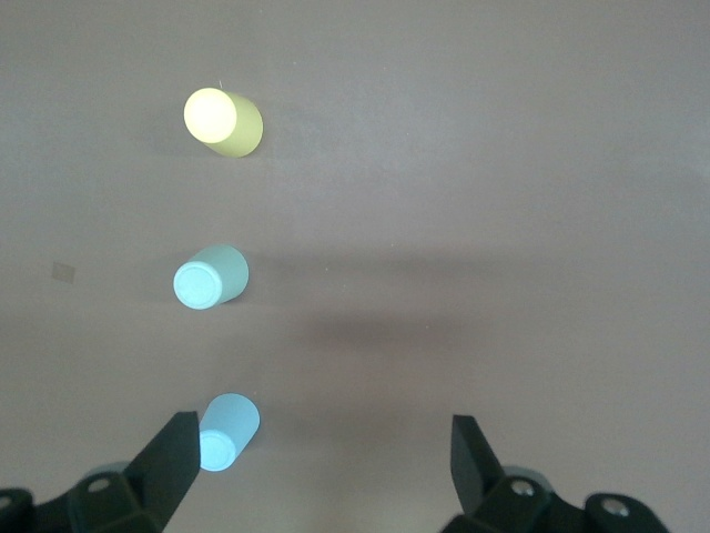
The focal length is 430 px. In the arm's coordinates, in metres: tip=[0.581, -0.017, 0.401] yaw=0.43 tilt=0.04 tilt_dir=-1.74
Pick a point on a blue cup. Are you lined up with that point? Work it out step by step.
Blue cup: at (213, 278)
Where the gripper would land: (354, 267)
Offset right in the image ≈ -0.155 m
Offset up in the image ≈ 0.002 m
Image right, in the arm's axes = (cos(yaw), sin(yaw)) = (cos(0.43), sin(0.43)) = (0.909, 0.417)
Image up, in the arm's axes = (-sin(yaw), cos(yaw)) = (-0.417, 0.909)
Move = offset right · image right + offset up · image up = -0.155 · (0.909, 0.417) + 0.002 · (-0.417, 0.909) = (-0.142, -0.063) m
Goal = tip + move = (0.581, -0.017) + (-0.142, -0.063) = (0.439, -0.080) m
Length of the move = √((-0.142)² + (-0.063)²) = 0.155 m
Lined up (within 0.02 m)? 0.155 ≥ 0.02, so no
